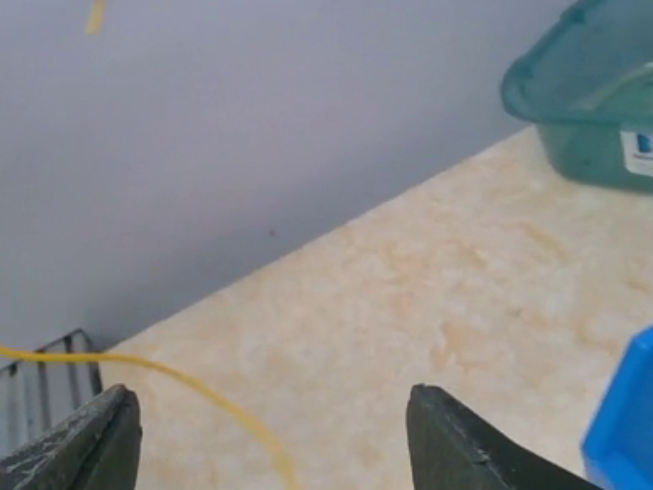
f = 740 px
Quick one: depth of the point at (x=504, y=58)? 0.737 meters
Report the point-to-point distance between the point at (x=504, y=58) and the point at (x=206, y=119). 0.300 meters
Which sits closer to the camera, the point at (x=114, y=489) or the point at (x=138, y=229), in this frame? the point at (x=114, y=489)
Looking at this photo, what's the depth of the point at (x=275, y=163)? 0.700 meters
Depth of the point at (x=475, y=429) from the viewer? 0.114 meters
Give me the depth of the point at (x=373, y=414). 0.504 meters
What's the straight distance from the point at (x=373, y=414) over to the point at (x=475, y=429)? 0.400 meters
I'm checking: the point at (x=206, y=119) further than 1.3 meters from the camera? no
